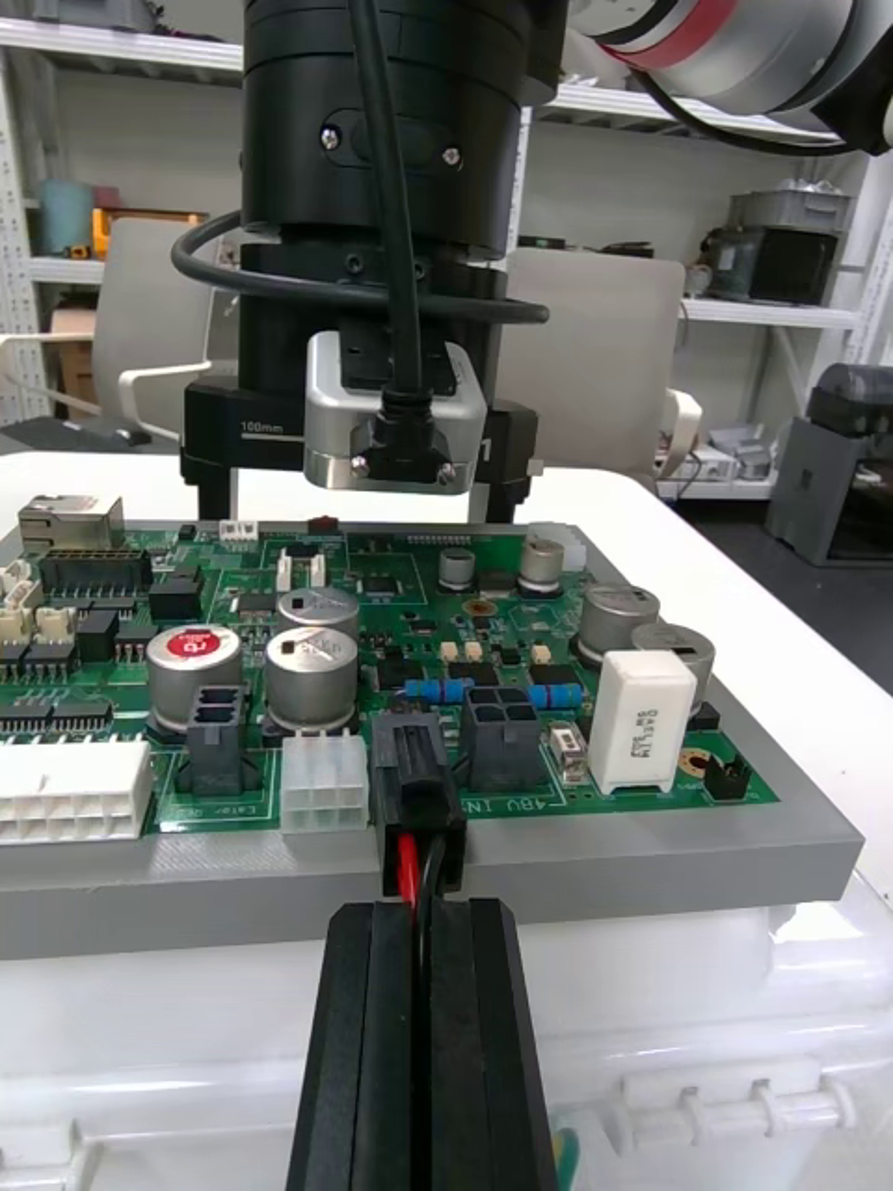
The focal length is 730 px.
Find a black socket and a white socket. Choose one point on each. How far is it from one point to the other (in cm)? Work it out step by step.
Black socket: at (499, 717), depth ≈ 13.1 cm
White socket: at (328, 782), depth ≈ 11.7 cm
Difference in the image plane ≈ 3.0 cm
Depth difference = 13.1 - 11.7 = 1.4 cm
Straight-line distance = √(difference in the image plane² + depth difference²) = √(3.0² + 1.4²) = 3.3 cm
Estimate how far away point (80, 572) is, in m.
0.19
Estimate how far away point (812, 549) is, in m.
2.57
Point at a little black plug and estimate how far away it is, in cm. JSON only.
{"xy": [413, 782], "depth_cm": 11.5}
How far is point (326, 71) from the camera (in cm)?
19.0
